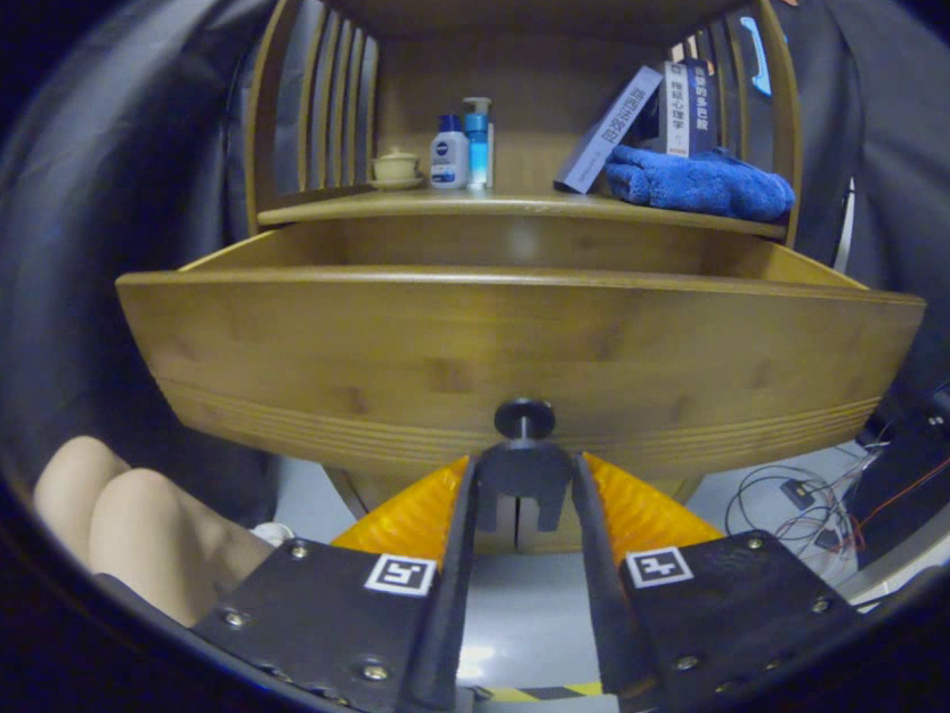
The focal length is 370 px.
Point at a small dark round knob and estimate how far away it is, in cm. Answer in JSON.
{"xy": [525, 418], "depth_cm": 16.8}
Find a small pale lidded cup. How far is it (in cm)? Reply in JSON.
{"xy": [396, 168], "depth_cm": 51.6}
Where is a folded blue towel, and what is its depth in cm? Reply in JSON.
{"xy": [701, 184], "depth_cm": 28.8}
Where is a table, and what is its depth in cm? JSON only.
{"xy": [468, 204], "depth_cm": 30.9}
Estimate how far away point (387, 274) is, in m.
0.15
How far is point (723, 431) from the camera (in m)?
0.19
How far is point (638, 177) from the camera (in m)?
0.31
